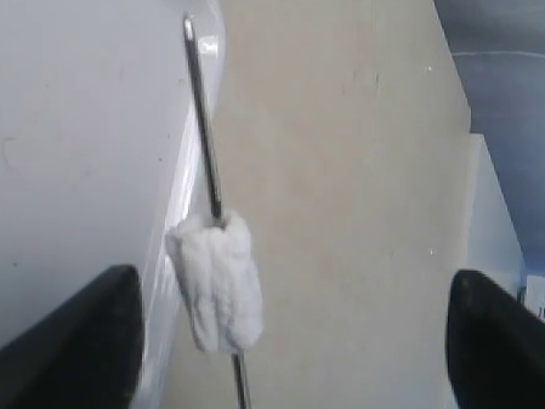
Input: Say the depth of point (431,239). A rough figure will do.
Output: About 0.74 meters.
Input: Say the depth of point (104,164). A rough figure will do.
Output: About 0.24 meters.
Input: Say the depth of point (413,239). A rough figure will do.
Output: About 0.67 meters.
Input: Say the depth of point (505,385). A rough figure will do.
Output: About 0.09 meters.
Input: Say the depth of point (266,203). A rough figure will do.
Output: About 0.37 meters.
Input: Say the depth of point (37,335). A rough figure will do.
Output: About 0.09 meters.
